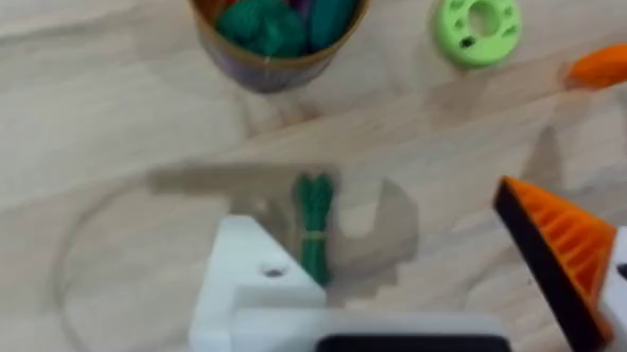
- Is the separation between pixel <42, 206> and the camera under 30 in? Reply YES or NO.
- YES
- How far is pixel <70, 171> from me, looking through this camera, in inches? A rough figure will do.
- about 13 in
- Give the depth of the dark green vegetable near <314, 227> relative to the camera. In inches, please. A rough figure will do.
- about 14 in
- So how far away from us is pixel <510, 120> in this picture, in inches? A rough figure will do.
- about 16 in
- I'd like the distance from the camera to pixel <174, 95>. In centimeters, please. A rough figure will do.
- about 35 cm
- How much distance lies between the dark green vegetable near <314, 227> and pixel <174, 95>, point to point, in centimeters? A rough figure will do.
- about 17 cm
